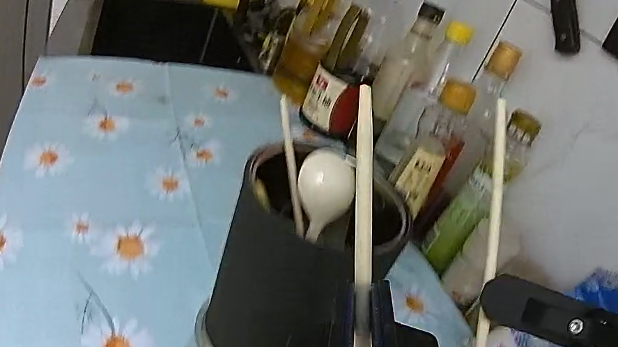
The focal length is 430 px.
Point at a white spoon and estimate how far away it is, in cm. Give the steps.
Pixel: (326, 182)
Edges: (326, 149), (326, 226)
Size in the image = 226 − 149 = 77 px
Actual size ≈ 5.2 cm
Distance from the camera = focal length × actual size ÷ size in the image = 430 × 5.2 ÷ 77 = 29.0 cm
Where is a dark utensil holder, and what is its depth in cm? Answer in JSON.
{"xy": [276, 282], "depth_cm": 23.0}
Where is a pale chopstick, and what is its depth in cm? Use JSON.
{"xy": [287, 141], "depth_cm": 27.2}
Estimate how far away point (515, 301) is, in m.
0.153
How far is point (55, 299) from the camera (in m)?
0.268
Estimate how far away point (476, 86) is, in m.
0.458
